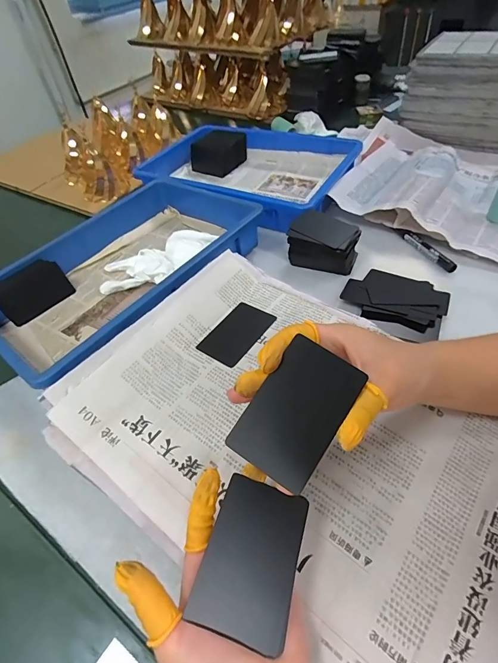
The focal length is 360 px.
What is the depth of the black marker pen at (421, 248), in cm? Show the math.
Edge pixels: (399, 229), (455, 271)
Actual size parallel to the image plane ≈ 10.2 cm
Size in pixels = √((455 − 399)² + (271 − 229)²) = 70 px
Depth = focal length × actual size ÷ size in pixels = 360 × 10.2 ÷ 70 = 52.5 cm
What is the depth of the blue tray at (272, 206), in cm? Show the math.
Edge pixels: (138, 167), (330, 189)
Actual size parallel to the image plane ≈ 37.1 cm
Size in pixels = √((330 − 138)² + (189 − 167)²) = 193 px
Depth = focal length × actual size ÷ size in pixels = 360 × 37.1 ÷ 193 = 69.2 cm
